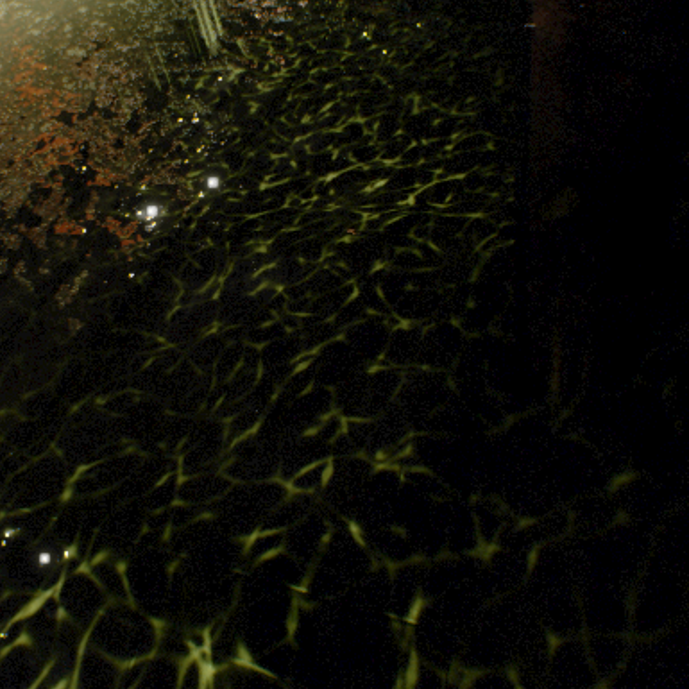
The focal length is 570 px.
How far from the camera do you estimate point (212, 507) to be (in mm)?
5804

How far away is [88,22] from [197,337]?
6851mm

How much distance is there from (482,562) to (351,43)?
13.7 m

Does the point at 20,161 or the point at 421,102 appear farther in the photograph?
the point at 421,102

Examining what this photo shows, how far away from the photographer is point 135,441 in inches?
262

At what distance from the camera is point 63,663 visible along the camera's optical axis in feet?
16.9

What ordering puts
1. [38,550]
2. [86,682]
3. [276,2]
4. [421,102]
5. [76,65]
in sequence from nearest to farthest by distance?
[86,682], [38,550], [76,65], [421,102], [276,2]

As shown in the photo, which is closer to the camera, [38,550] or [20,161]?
[38,550]

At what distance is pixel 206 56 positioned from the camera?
13183 mm

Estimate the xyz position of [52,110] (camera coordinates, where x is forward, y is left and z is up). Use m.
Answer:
(9.08, 5.15, 4.13)

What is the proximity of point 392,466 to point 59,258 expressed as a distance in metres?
6.26

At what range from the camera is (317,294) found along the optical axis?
792 centimetres

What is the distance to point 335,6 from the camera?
16.2m

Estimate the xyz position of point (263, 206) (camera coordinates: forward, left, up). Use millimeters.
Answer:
(9646, 1416, 2422)

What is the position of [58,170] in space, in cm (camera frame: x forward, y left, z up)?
(939, 514, 311)

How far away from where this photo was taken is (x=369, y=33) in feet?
48.9

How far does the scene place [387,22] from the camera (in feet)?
49.0

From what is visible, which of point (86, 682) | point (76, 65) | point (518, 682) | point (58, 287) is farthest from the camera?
point (76, 65)

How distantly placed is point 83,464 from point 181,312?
252cm

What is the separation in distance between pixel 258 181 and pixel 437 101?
3.98m

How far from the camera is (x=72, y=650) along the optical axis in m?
5.20

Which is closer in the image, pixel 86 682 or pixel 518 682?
pixel 518 682

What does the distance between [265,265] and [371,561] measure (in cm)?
461
